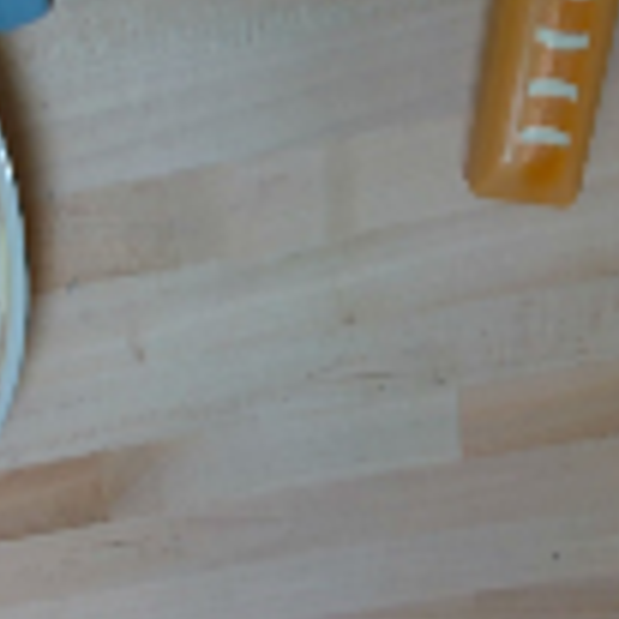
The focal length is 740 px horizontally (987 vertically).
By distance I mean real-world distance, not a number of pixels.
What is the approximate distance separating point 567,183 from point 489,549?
0.512 feet

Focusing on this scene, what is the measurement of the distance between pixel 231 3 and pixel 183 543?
20.8cm

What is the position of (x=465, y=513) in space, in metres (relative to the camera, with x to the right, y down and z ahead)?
(0.081, 0.080, 0.390)

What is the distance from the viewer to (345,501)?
0.386 meters

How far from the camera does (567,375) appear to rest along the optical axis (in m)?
0.368

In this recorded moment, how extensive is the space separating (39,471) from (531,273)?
0.254 metres

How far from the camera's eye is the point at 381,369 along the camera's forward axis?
366 millimetres

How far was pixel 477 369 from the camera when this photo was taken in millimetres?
370

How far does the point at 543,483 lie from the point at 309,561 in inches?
4.93

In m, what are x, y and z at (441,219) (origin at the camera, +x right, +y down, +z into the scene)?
(0.062, -0.032, 0.348)

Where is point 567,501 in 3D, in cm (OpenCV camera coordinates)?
(13.3, 7.4, 38.8)

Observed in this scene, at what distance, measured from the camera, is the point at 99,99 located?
0.325 meters

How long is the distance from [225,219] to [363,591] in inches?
6.72

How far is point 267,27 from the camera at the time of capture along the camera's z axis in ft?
1.041

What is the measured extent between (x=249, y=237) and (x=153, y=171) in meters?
0.049

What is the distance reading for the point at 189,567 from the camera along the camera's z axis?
0.397 metres

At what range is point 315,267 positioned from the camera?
35.5 cm

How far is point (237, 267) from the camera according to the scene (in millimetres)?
352
